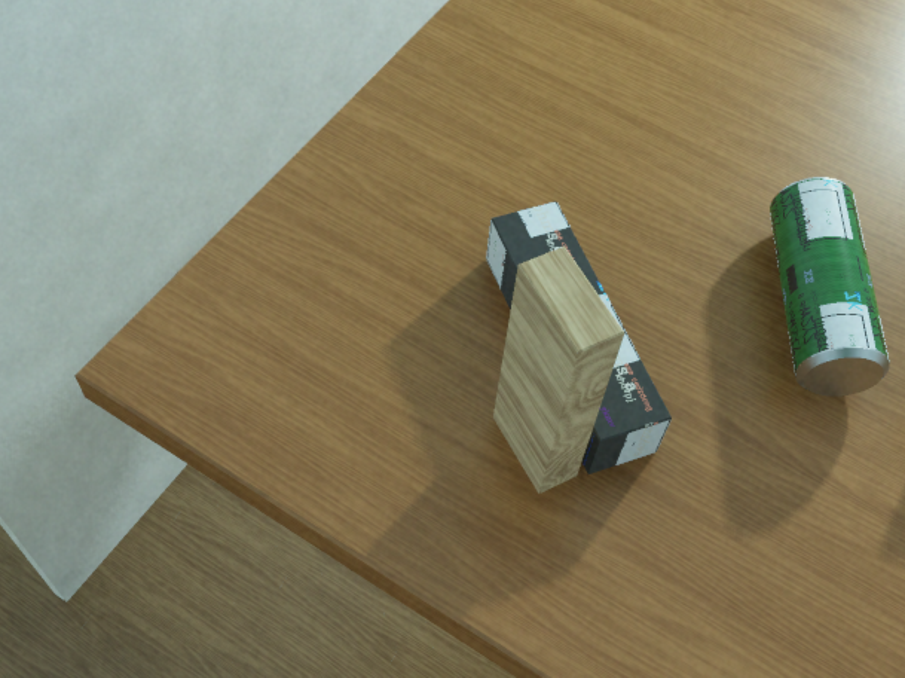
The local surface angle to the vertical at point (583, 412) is 0 deg.
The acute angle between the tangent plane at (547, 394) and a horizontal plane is 90 deg.
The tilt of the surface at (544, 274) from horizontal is 0 deg.
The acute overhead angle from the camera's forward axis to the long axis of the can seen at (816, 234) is 2 deg.
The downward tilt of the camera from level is 58 deg.
